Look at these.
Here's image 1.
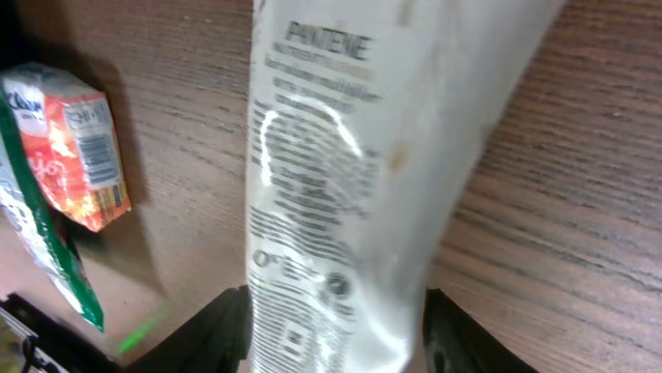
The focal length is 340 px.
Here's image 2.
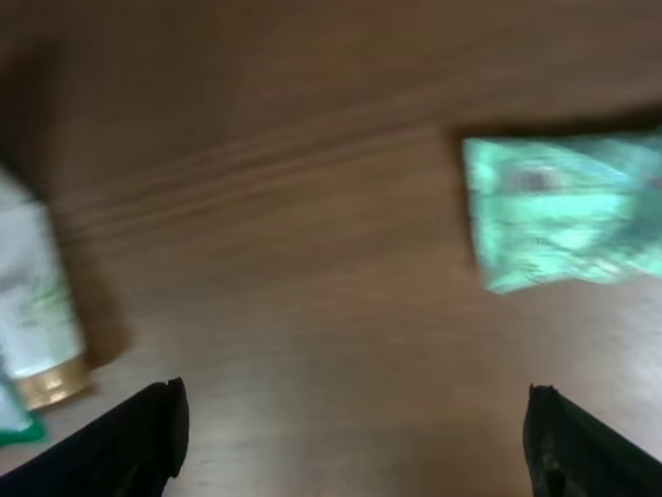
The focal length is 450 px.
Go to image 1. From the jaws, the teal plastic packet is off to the left as seen in the photo.
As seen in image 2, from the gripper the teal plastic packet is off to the right.
